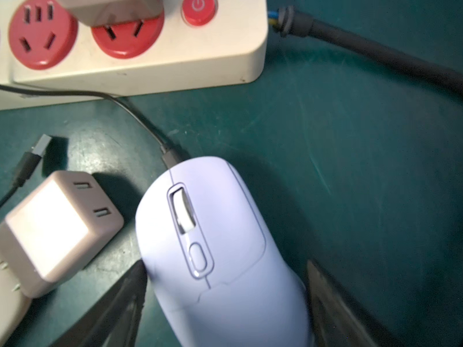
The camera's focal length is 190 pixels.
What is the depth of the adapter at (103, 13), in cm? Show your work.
Real size ≈ 4.0 cm
Endpoints: (70, 13), (160, 13)
Size in pixels = 160 − 70 = 90 px
Depth = focal length × real size ÷ size in pixels = 190 × 4.0 ÷ 90 = 8.4 cm
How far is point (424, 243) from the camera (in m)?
0.103
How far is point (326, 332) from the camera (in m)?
0.074
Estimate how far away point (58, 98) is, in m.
0.124
